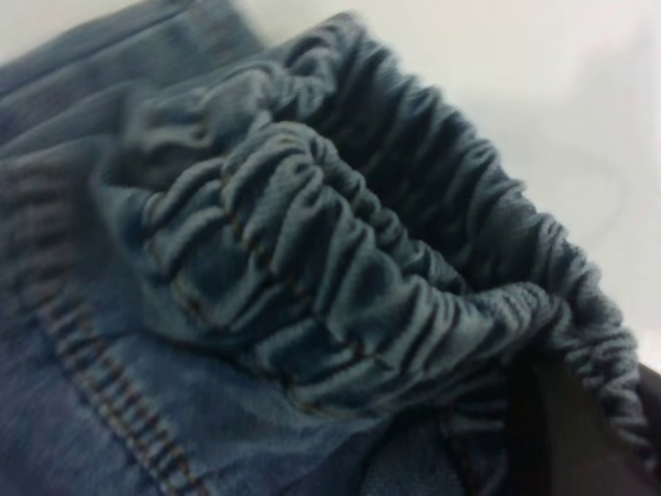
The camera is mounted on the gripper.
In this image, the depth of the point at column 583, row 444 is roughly 0.09 m.
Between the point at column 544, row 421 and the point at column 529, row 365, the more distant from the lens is the point at column 529, row 365.
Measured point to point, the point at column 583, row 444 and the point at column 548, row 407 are 0.01 m apart.
